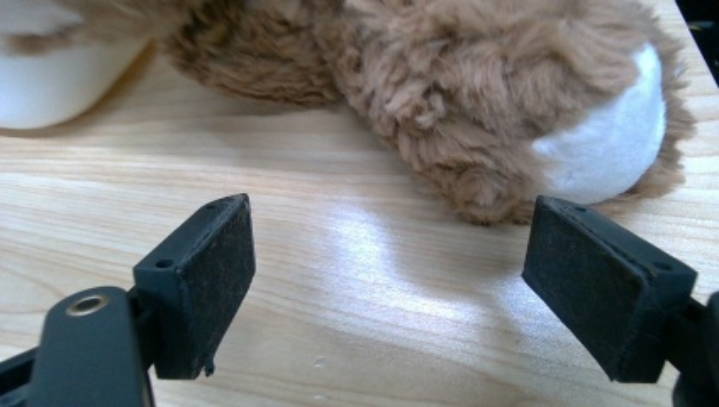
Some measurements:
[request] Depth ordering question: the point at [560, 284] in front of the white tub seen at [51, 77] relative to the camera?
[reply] yes
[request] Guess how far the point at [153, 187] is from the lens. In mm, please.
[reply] 147mm
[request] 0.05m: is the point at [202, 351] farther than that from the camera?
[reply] yes
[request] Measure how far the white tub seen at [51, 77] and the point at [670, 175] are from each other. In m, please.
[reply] 0.230m
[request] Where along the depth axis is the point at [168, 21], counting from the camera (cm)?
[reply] 11.3cm
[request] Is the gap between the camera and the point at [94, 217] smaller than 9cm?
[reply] no
